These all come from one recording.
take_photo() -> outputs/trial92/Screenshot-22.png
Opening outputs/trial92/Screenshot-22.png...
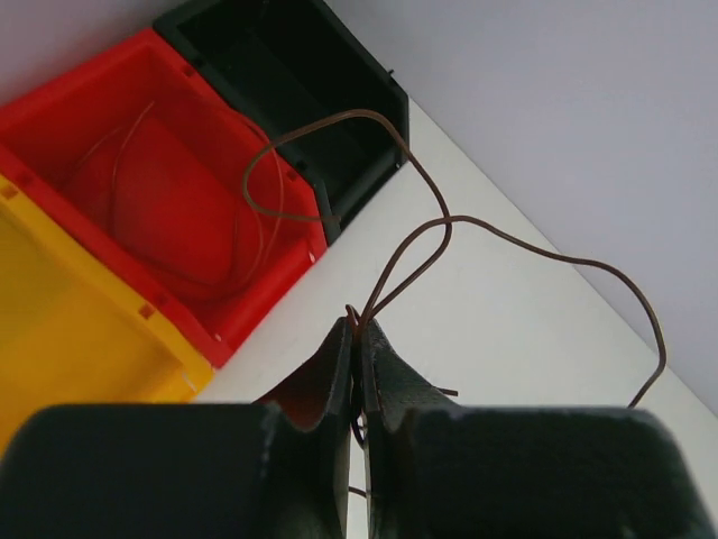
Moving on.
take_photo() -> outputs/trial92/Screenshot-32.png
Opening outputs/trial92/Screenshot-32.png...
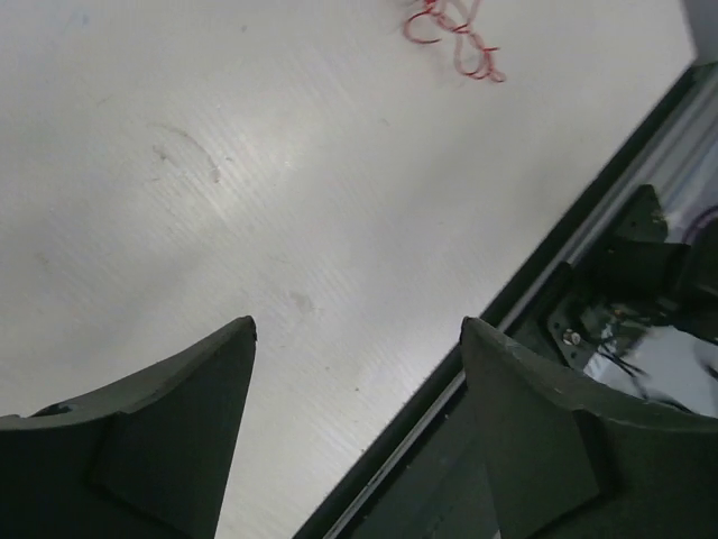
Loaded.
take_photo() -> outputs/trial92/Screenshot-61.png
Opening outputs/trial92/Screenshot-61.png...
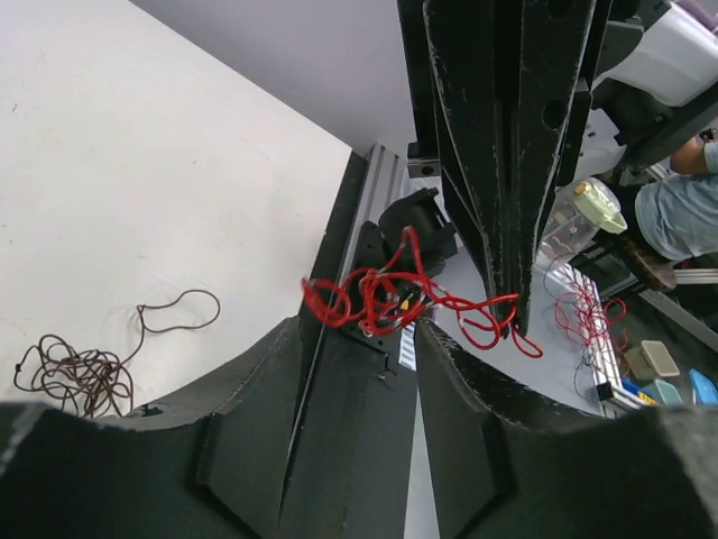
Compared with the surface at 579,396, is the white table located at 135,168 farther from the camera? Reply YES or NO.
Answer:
NO
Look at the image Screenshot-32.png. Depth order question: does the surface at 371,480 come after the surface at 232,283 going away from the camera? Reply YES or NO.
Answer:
YES
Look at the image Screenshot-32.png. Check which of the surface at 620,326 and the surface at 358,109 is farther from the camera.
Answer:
surface at 620,326
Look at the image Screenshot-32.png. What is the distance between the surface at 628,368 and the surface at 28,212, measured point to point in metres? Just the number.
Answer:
0.536
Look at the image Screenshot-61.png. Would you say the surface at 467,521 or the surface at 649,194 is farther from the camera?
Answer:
surface at 649,194
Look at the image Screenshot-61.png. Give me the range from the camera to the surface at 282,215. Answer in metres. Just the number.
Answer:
0.559
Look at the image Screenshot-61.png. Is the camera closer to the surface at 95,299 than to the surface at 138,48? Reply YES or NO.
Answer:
YES
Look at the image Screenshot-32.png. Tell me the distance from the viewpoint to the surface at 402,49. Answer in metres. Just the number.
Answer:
0.292
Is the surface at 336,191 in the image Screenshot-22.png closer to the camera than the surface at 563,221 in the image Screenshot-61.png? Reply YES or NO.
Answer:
YES
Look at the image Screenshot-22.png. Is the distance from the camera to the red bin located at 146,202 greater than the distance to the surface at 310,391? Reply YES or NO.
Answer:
YES
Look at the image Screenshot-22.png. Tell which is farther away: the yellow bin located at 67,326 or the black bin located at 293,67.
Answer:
black bin
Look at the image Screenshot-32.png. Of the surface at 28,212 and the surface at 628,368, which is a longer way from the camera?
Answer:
surface at 628,368
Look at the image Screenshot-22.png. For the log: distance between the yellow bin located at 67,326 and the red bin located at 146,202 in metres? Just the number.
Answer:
0.096
